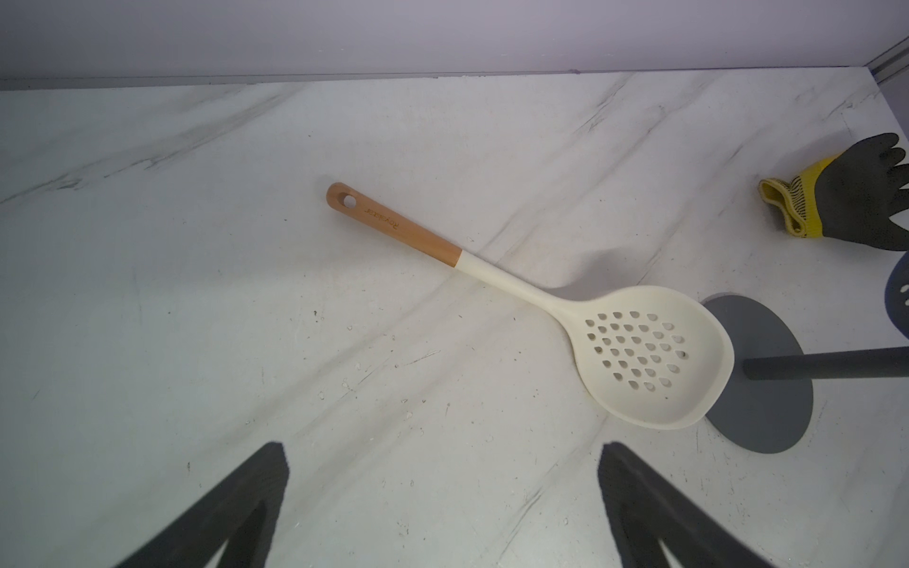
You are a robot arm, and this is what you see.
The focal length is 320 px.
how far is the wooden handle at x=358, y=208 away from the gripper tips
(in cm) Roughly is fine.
Approximately 22 cm.
